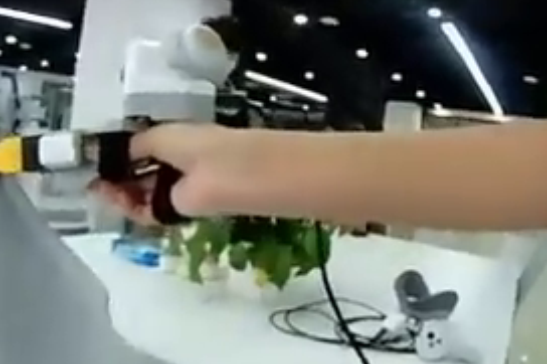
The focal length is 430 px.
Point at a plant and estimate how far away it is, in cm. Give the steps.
Position in the image: (280, 250)
Edge pixels: (183, 245), (328, 256)
Size in the image = √((328 - 183)² + (256 - 245)²) = 145 px
True size ≈ 30.5 cm
Depth = focal length × true size / size in the image = 430 × 30.5 / 145 = 90.4 cm
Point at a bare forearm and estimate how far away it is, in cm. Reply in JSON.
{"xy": [511, 175], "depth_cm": 20.7}
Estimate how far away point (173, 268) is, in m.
1.037
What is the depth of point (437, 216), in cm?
23.1
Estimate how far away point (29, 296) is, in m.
0.269
